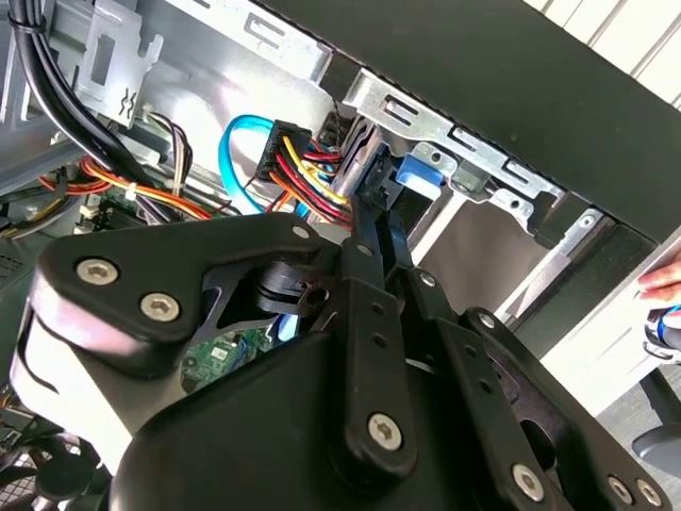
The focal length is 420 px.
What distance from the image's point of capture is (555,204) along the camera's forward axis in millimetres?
148

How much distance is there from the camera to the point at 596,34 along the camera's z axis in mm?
277

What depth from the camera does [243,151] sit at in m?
0.313

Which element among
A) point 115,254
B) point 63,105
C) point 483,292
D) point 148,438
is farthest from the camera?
point 483,292

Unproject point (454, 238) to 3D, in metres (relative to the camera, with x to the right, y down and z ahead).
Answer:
(0.081, -0.010, 0.294)

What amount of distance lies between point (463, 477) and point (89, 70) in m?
0.266

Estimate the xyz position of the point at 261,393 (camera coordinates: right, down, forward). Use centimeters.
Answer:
(-1.3, 2.3, 6.9)

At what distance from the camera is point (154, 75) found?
0.950ft

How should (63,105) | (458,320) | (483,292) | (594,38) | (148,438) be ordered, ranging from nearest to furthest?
(148,438)
(458,320)
(63,105)
(483,292)
(594,38)

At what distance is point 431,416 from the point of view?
0.081 meters

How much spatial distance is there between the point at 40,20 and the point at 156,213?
11.3cm

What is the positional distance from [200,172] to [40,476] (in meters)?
0.262

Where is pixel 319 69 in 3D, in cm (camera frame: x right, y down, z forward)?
(-0.6, -5.7, 12.9)

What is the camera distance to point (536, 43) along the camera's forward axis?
118mm

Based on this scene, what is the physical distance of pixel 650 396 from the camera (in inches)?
29.29

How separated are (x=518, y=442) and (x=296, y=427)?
3.9cm

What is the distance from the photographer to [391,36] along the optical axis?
0.119 m

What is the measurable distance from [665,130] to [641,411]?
193.1cm

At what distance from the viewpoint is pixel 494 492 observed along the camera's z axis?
63mm

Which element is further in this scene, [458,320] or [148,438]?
[458,320]

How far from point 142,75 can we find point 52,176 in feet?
0.335

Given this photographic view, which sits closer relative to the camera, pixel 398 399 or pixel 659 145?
pixel 398 399

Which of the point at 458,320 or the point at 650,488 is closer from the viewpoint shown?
the point at 650,488
